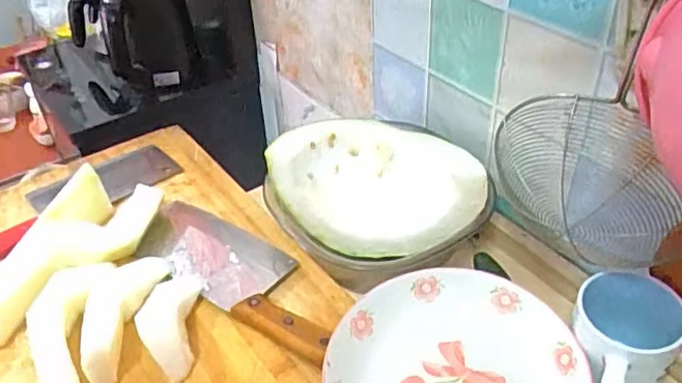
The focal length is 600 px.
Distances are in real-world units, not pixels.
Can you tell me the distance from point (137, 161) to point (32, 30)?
110.1 cm

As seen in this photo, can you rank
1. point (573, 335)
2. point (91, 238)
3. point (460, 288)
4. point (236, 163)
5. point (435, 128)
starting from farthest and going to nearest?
point (236, 163) → point (435, 128) → point (91, 238) → point (460, 288) → point (573, 335)

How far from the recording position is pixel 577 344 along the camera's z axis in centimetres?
47.1

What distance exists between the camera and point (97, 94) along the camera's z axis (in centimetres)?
108.3

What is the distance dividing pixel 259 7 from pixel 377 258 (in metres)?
0.48

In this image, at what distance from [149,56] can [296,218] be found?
1.558 feet

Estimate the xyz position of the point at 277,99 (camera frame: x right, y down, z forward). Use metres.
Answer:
(-0.100, -0.144, 0.949)

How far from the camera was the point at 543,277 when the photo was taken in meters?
0.64

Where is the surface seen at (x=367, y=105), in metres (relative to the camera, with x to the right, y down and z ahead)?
(0.034, -0.111, 0.772)

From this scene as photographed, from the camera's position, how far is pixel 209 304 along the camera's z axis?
57.2 centimetres

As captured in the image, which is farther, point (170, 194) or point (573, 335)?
point (170, 194)

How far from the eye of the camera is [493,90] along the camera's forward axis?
0.59 metres

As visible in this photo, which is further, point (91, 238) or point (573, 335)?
point (91, 238)

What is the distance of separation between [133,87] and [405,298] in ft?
2.15

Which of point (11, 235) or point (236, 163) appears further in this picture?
point (236, 163)

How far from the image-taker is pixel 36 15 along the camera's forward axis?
1.55m

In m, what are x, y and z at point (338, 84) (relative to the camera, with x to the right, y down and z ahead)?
(-0.004, -0.147, 0.825)

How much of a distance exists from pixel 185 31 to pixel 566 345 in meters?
0.70

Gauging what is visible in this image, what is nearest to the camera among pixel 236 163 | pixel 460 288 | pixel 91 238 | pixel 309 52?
pixel 460 288

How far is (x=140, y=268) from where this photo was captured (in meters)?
0.59

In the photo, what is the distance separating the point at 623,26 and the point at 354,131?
295 millimetres

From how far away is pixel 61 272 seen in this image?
56.2cm

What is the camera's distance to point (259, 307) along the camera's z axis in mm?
547
